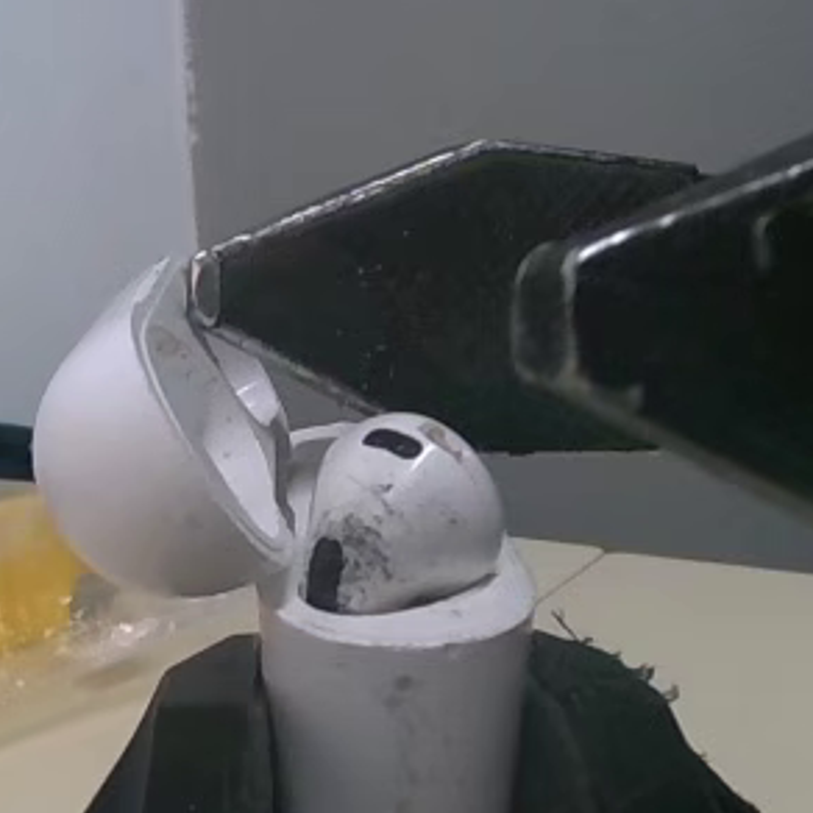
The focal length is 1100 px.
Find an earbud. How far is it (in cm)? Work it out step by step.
Location: (407, 510)
Edge pixels: (310, 515), (502, 515)
Size in pixels = 502 - 310 = 192 px
Physical size ≈ 1.3 cm
Distance = focal length × physical size / size in pixels = 1100 × 1.3 / 192 = 7.4 cm
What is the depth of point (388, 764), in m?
0.07
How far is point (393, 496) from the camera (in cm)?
7.1
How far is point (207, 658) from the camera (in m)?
0.08
